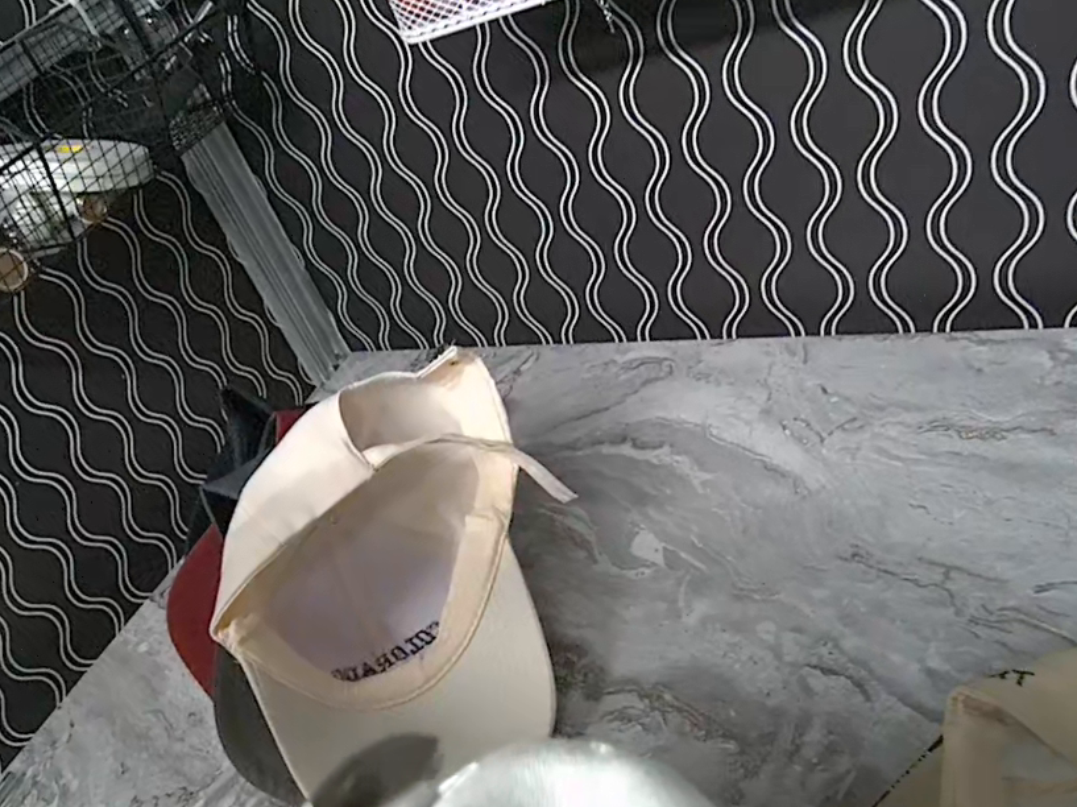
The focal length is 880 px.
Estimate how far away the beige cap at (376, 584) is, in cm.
51.8
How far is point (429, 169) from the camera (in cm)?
82.5
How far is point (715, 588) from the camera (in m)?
0.567
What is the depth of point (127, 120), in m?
0.772
